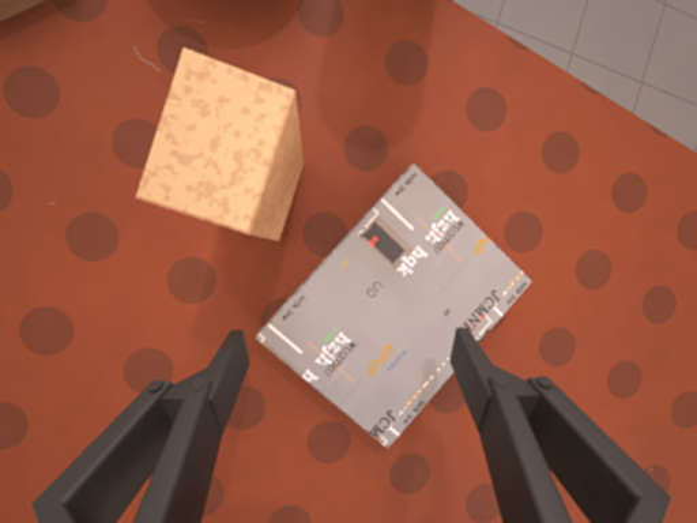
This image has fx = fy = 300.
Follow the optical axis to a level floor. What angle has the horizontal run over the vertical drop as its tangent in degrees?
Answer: 7°.
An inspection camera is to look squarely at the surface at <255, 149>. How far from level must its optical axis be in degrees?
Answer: 90°.
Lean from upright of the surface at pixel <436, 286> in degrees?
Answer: 90°.
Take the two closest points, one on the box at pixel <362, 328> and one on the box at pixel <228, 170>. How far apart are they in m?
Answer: 0.026 meters.
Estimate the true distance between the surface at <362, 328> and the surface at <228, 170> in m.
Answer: 0.103 meters.
